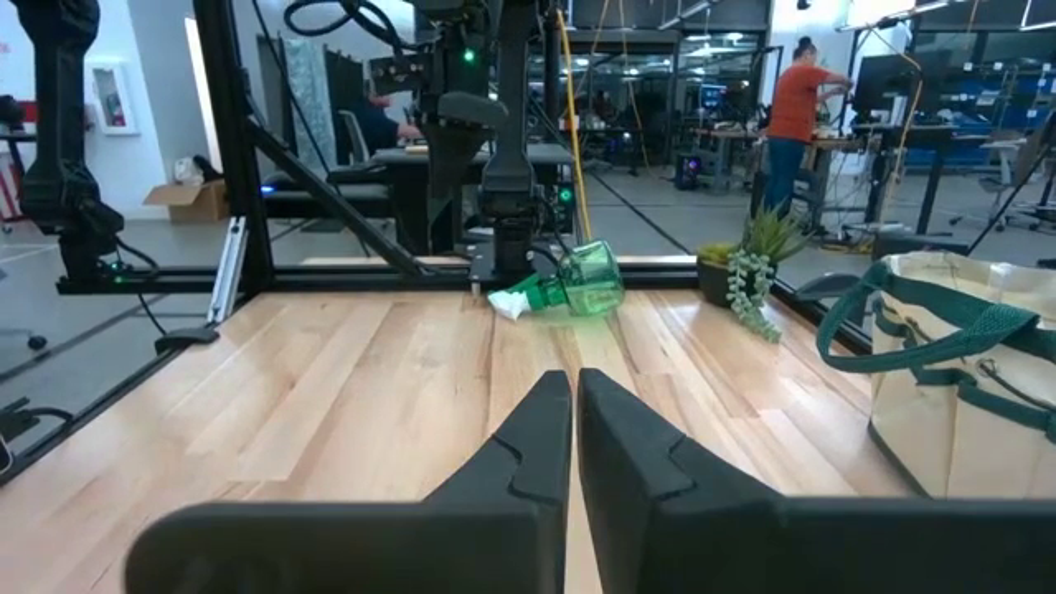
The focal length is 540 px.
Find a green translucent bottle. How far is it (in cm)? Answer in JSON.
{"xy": [584, 286], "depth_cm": 67.5}
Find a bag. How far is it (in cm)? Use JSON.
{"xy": [959, 363], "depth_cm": 29.3}
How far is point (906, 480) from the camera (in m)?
0.372
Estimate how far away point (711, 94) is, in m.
5.451
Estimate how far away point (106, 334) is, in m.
0.638
